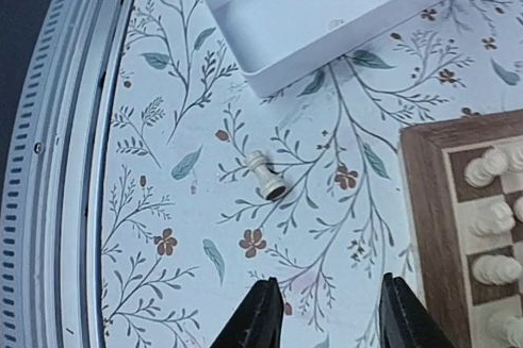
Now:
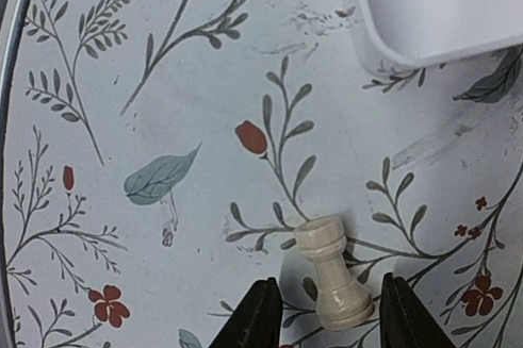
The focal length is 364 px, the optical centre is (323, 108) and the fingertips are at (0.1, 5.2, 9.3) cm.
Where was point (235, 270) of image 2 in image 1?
[225, 194]
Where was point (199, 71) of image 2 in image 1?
[197, 118]
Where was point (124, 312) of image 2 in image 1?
[174, 242]
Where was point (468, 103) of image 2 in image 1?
[304, 96]
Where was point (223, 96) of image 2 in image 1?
[208, 124]
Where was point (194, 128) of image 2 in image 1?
[198, 139]
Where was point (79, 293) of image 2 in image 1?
[148, 242]
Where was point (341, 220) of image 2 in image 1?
[264, 156]
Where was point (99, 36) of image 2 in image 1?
[152, 117]
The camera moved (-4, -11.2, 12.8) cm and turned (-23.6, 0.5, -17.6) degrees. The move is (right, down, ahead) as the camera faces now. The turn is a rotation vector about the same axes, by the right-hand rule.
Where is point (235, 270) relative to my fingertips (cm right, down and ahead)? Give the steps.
Same point in image 1: (225, 194)
Lens distortion: large, but it has little effect on this depth
Without the rotation = (225, 194) rotated by (23.6, -0.5, 17.6) degrees = (223, 9)
Shift in y = 9 - 270 = -261 px
Pixels from centre = 9 - 108 = -99 px
Depth = (focal length * move down - pixels from centre * move ahead) / shift = (364 * (-11.2) - (-99) * 12.8) / (-261) = (-4076.8 - (-1267.2)) / (-261) = -2809.6 / (-261) = 10.8 cm
Right of the camera ~ -2.8 cm
Down from the camera ~ 5.3 cm
From the fingertips = (right, down, depth) - fingertips = (-2.8, 5.3, 10.8) - (0.1, 5.2, 9.3) = (-2.9, 0.1, 1.5) cm
Would the fingertips close on that exact spot? maybe
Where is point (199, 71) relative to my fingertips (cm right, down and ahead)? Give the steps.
Same point in image 1: (197, 118)
Lens distortion: small
Without the rotation = (197, 118) rotated by (23.6, -0.5, 17.6) degrees = (208, -82)
Shift in y = -82 - 71 = -153 px
Pixels from centre = -82 - 108 = -190 px
Depth = (focal length * move down - pixels from centre * move ahead) / shift = (364 * (-11.2) - (-190) * 12.8) / (-153) = (-4076.8 - (-2432)) / (-153) = -1644.8 / (-153) = 10.8 cm
Right of the camera = (x - centre x) * depth / focal length = (199 - 323) * 10.8 / 364 = -3.7 cm
Down from the camera = (y - centre y) * depth / focal length = (71 - 108) * 10.8 / 364 = -1.1 cm
From the fingertips = (right, down, depth) - fingertips = (-3.7, -1.1, 10.8) - (0.1, 5.2, 9.3) = (-3.8, -6.3, 1.5) cm
Would the fingertips close on that exact spot? no
